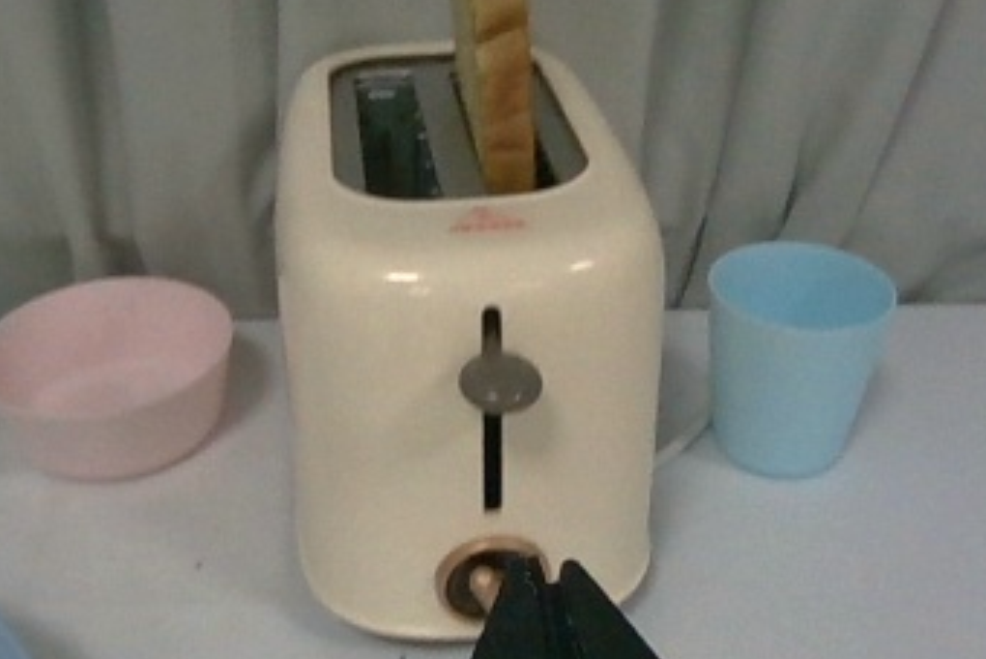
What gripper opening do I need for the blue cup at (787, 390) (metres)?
about 0.066 metres
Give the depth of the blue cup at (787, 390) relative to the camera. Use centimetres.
about 47.9 centimetres
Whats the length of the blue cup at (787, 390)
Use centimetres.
about 10.3 centimetres
